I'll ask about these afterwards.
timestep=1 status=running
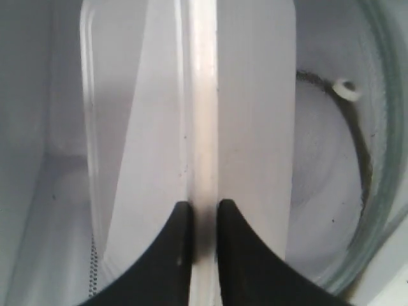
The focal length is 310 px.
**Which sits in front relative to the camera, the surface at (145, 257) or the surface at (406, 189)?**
the surface at (145, 257)

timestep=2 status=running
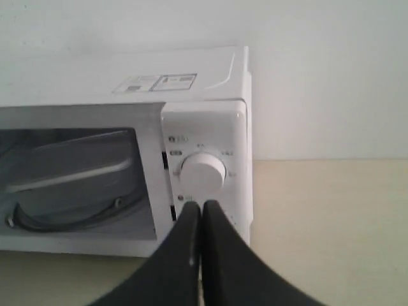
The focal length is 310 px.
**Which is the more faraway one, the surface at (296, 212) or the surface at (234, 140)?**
the surface at (296, 212)

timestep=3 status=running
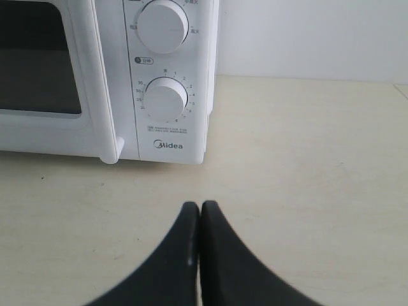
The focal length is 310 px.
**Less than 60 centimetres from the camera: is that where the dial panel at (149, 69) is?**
yes

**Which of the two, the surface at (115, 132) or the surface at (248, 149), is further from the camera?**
the surface at (248, 149)

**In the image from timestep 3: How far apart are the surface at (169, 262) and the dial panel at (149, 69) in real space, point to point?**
27.1 centimetres

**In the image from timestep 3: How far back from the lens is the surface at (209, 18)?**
29.4 centimetres

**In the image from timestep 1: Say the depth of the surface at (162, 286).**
6.5 centimetres

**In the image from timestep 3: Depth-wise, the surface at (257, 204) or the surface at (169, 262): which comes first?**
the surface at (169, 262)

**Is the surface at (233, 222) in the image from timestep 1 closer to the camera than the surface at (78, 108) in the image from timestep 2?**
yes

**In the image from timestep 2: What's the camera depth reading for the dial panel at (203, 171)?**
30.1 centimetres

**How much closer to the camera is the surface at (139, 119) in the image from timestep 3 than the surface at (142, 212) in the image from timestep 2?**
11.8 centimetres

